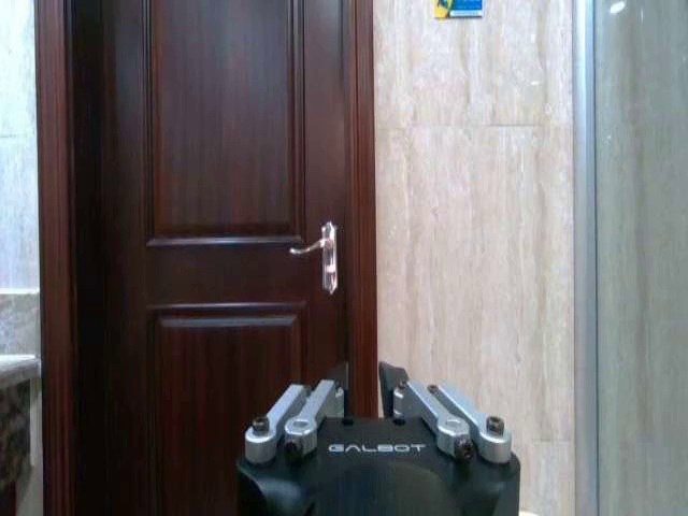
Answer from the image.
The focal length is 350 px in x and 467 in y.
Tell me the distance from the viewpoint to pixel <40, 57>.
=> 86.3 centimeters
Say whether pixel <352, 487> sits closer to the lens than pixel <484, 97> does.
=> yes
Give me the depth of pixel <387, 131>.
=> 86.6 centimeters
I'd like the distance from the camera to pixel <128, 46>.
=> 96.3 centimeters
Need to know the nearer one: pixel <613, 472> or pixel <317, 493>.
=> pixel <317, 493>
